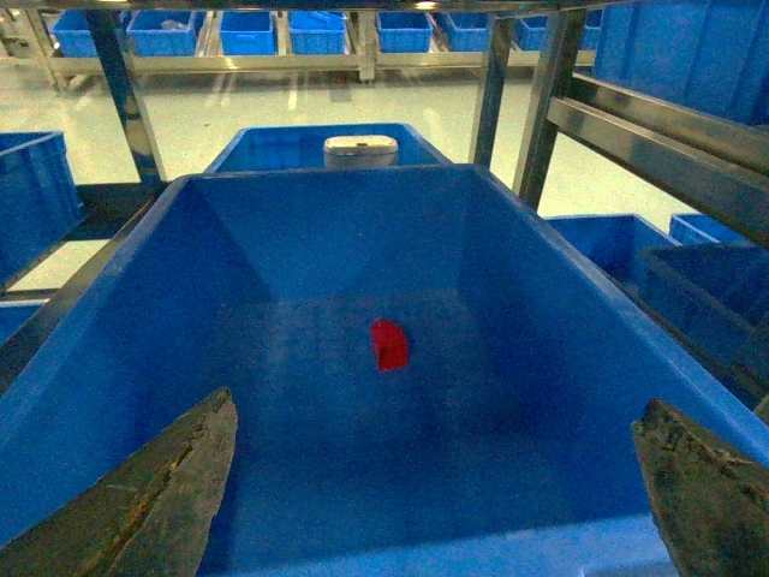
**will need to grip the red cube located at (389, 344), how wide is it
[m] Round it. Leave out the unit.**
0.04

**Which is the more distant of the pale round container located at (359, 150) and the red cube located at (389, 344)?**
pale round container

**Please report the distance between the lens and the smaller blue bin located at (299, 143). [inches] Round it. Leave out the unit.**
38

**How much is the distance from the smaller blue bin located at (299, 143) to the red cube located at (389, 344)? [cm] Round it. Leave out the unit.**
62

